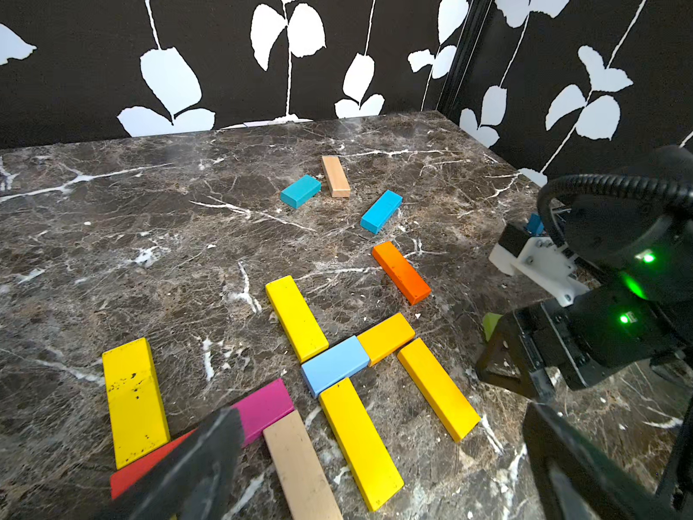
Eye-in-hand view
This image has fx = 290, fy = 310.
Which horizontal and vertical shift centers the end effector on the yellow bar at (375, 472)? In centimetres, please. 0.2 centimetres left / 16.0 centimetres down.
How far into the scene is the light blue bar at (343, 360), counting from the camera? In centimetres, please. Roughly 28.2 centimetres.
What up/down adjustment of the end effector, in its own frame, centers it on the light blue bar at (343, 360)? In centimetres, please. 12.7 centimetres down.
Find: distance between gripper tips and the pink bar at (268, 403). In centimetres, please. Roughly 18.7 centimetres.
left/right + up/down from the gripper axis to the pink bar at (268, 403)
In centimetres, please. 9.1 centimetres left / 12.8 centimetres down.
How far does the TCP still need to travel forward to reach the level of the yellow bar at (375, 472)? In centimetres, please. Roughly 6.9 centimetres.
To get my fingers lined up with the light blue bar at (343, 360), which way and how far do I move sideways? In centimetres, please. 3.3 centimetres left.
